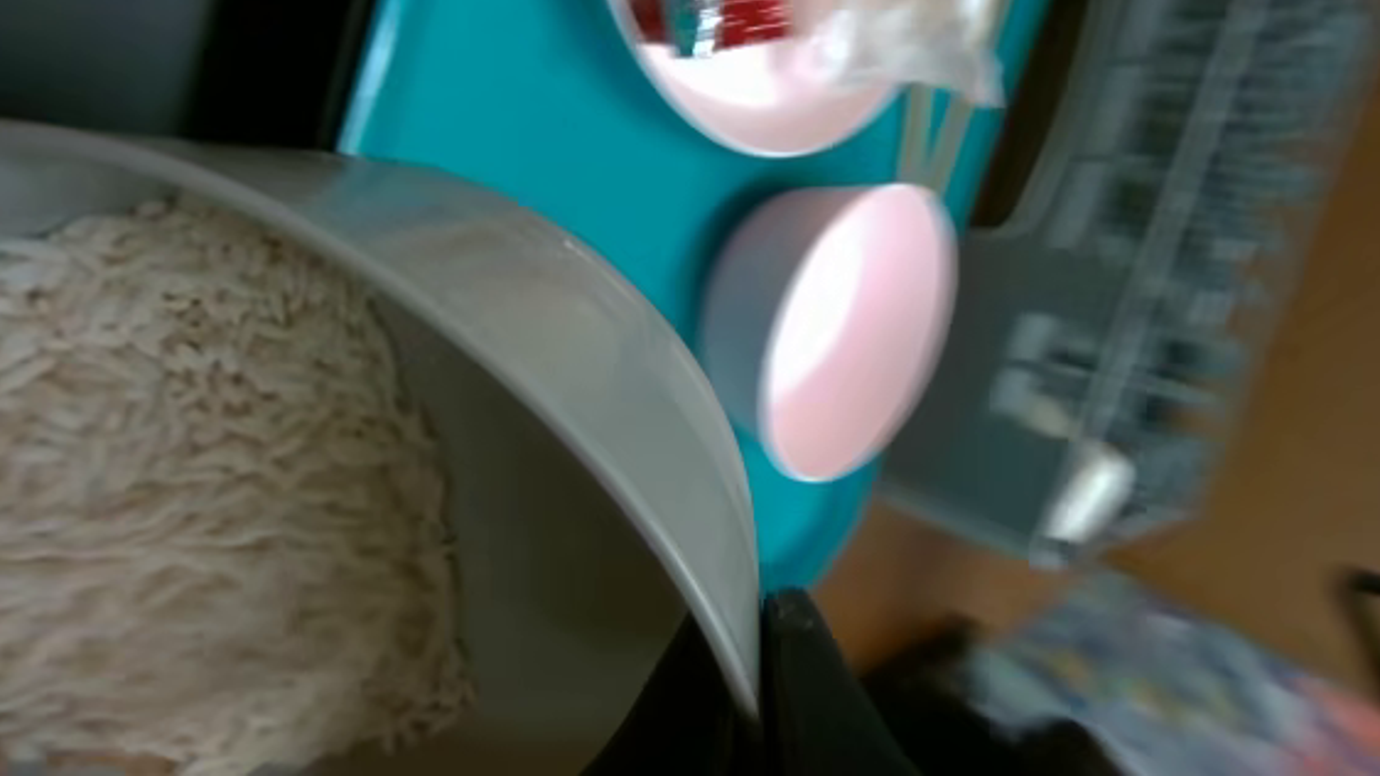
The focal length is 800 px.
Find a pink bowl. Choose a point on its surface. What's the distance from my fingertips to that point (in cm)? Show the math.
Where the fingertips would meet: at (748, 618), depth ≈ 9.5 cm
Pink bowl: at (833, 281), depth ≈ 34.4 cm
Forward = object depth − fingertip depth = 34.4 − 9.5 = 24.9 cm
Right of the fingertips ≈ 3.4 cm
Down from the fingertips ≈ -5.7 cm
Total distance = √(forward² + right² + down²) = √(24.9² + 3.4² + (-5.7)²) = 25.8 cm
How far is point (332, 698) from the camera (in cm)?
12.0
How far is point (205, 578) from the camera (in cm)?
11.3
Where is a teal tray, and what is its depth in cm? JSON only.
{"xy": [553, 126], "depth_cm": 23.0}
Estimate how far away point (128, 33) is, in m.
0.152
